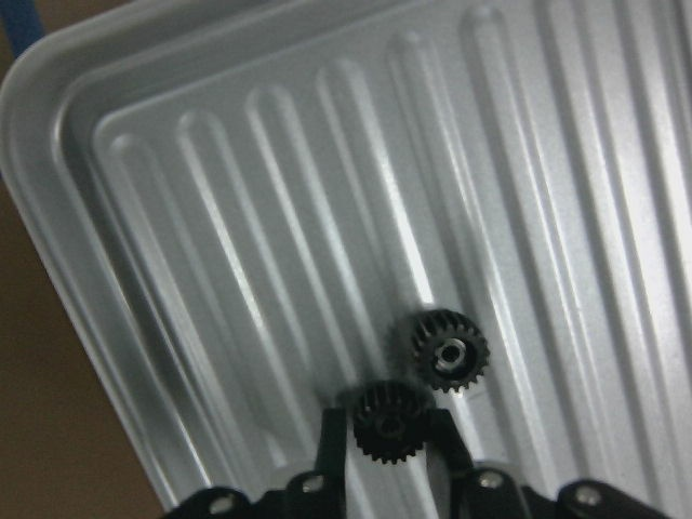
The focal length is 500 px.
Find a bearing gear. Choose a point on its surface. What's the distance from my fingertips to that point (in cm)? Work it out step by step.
Where the fingertips would meet: at (385, 440), depth: about 16.0 cm
Bearing gear: at (450, 346), depth: about 14.3 cm
Ahead = object depth - fingertip depth = 14.3 - 16.0 = -1.7 cm
Right of the fingertips: about 1.7 cm
Down from the fingertips: about -3.3 cm
Distance = sqrt(ahead^2 + right^2 + down^2) = sqrt((-1.7)^2 + 1.7^2 + (-3.3)^2) = 4.1 cm
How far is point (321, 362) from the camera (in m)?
0.152
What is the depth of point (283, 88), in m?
0.135
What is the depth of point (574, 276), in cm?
14.6
